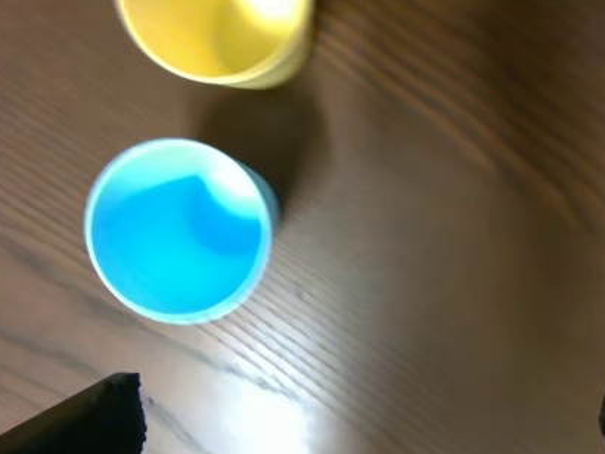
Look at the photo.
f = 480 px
Left/right offset of the yellow cup near [214, 12] with respect to the end effector, in millimeters? Format: JSON Positive means left.
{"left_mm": 84}
Left/right offset of the light blue cup near [180, 211] with respect to the end effector, in millimeters? Format: JSON Positive means left.
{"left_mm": 105}
fingertips to the yellow cup near [214, 12], forward component along the gripper's axis only, in millimeters? Format: JSON
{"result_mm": 225}
